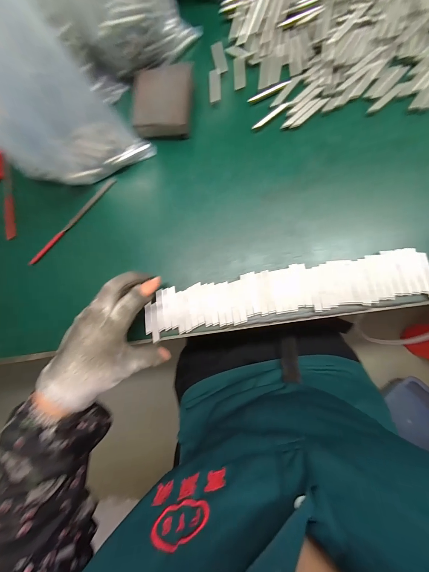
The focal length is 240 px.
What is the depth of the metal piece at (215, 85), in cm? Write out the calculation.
Opposite edges: (214, 69), (215, 103)
Physical size ≈ 4.5 cm
Size in the image = sqrt((215 - 214)^2 + (103 - 69)^2) = 34 px
Distance = focal length * physical size / size in the image = 240 * 4.5 / 34 = 31.8 cm
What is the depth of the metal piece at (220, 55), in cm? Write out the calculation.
Opposite edges: (215, 42), (223, 73)
Physical size ≈ 4.2 cm
Size in the image = sqrt((223 - 215)^2 + (73 - 42)^2) = 32 px
Distance = focal length * physical size / size in the image = 240 * 4.2 / 32 = 31.5 cm
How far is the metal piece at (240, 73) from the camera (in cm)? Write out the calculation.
Opposite edges: (239, 56), (240, 89)
Physical size ≈ 4.3 cm
Size in the image = sqrt((240 - 239)^2 + (89 - 56)^2) = 33 px
Distance = focal length * physical size / size in the image = 240 * 4.3 / 33 = 31.3 cm
